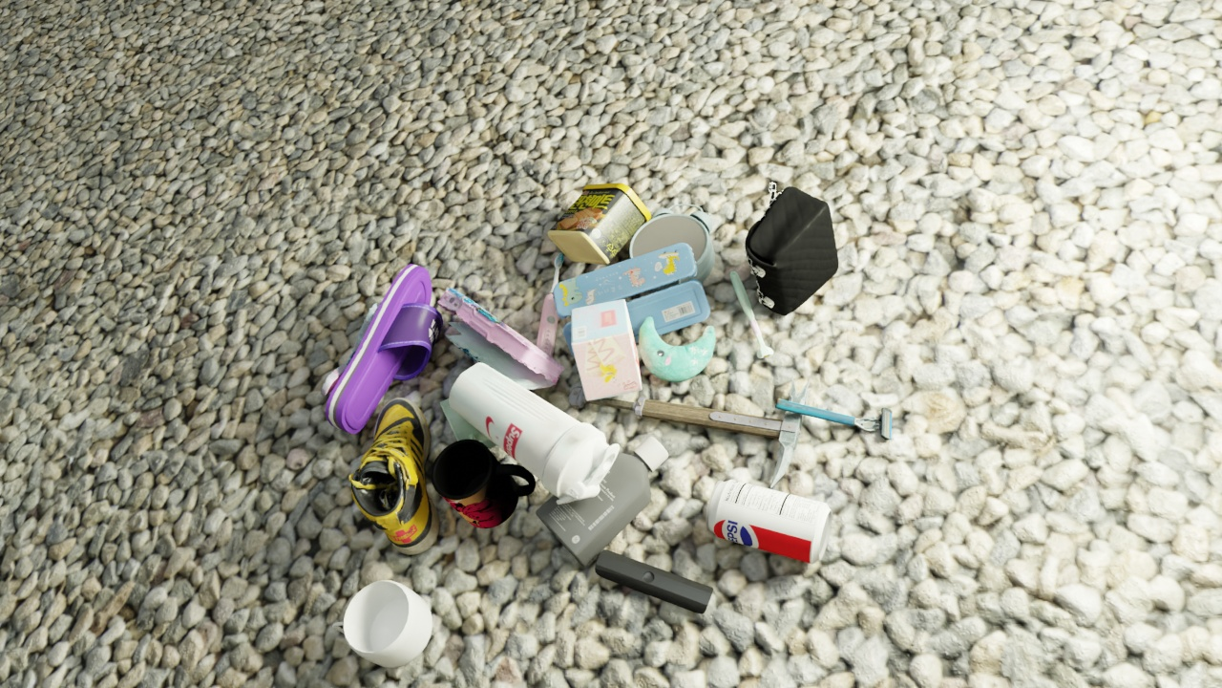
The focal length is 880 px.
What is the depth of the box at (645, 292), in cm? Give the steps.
Edges: (556, 313), (696, 270)
Real size ≈ 20.4 cm
Apparent size = √((696 - 556)² + (313 - 270)²) = 146 px
Depth = focal length × real size / apparent size = 880 × 20.4 / 146 = 123.0 cm
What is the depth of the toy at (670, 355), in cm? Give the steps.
Edges: (638, 346), (715, 346)
Real size ≈ 10.5 cm
Apparent size = 715 - 638 = 77 px
Depth = focal length × real size / apparent size = 880 × 10.5 / 77 = 120.0 cm
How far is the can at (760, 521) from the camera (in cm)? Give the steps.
Edges: (706, 506), (828, 536)
Real size ≈ 14.6 cm
Apparent size = √((828 - 706)² + (536 - 506)²) = 126 px
Depth = focal length × real size / apparent size = 880 × 14.6 / 126 = 102.0 cm
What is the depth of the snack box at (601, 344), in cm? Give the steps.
Edges: (595, 304), (615, 397)
Real size ≈ 12.7 cm
Apparent size = √((615 - 595)² + (397 - 304)²) = 95 px
Depth = focal length × real size / apparent size = 880 × 12.7 / 95 = 117.6 cm
